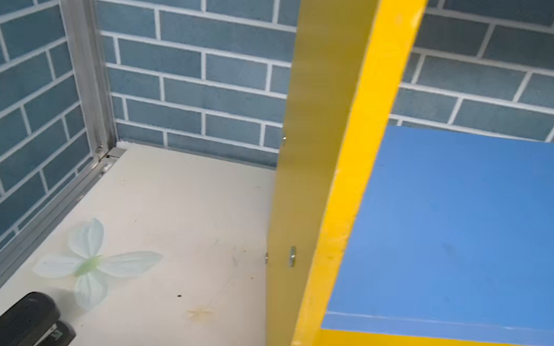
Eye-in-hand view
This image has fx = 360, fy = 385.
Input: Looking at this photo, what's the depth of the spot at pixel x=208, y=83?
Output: The depth is 506 millimeters.
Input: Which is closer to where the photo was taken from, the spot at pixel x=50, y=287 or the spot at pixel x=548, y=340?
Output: The spot at pixel x=548, y=340 is closer to the camera.
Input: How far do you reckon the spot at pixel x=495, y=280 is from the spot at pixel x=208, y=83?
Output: It comes to 419 millimeters.
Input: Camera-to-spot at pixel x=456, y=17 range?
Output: Roughly 403 millimeters.
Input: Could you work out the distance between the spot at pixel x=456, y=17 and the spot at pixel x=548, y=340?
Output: approx 336 millimeters
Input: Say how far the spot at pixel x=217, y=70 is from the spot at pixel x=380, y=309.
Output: Roughly 404 millimeters.
